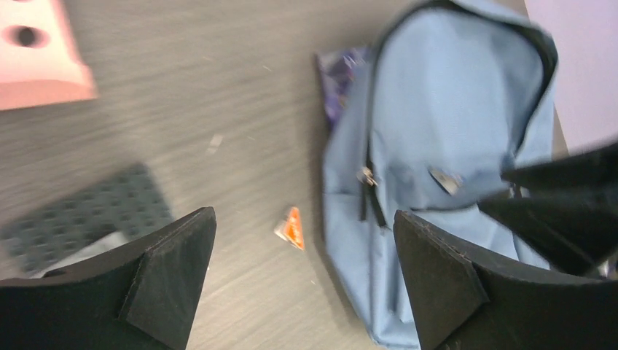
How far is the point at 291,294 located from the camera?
375mm

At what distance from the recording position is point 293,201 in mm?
384

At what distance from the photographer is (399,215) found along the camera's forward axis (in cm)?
14.4

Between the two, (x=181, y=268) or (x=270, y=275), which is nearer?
(x=181, y=268)

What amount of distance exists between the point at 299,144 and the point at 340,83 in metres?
0.10

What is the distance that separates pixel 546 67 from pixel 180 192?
1.508ft

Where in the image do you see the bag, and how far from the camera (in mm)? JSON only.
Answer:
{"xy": [452, 117], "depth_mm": 398}

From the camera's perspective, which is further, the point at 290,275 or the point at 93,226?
the point at 290,275

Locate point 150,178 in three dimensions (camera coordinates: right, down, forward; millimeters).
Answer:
(-159, 2, 315)

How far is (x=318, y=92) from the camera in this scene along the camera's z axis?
1.342 ft

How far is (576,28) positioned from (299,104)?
0.58 m

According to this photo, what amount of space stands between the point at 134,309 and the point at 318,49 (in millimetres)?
394

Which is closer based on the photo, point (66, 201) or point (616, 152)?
point (616, 152)

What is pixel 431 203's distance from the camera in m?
0.35

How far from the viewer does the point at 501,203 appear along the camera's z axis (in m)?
0.24

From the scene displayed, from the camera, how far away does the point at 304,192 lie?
39.2 cm

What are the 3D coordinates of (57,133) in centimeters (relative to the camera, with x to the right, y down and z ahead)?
(-23.3, -3.9, 28.8)

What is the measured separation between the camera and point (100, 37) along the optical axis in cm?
30.9
